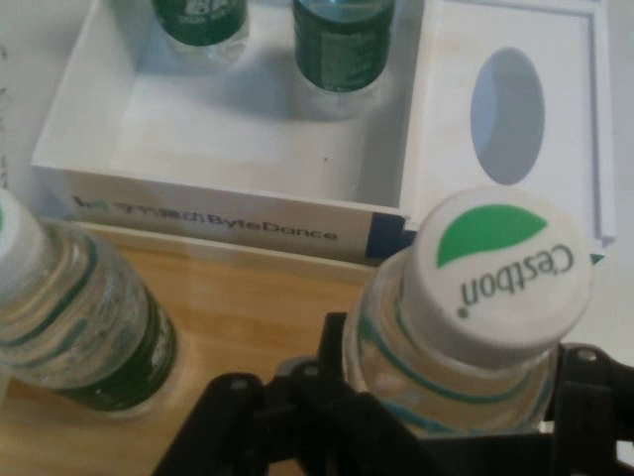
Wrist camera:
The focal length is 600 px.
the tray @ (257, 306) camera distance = 0.358 m
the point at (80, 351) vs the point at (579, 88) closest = the point at (80, 351)
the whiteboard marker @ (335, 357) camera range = not in the image
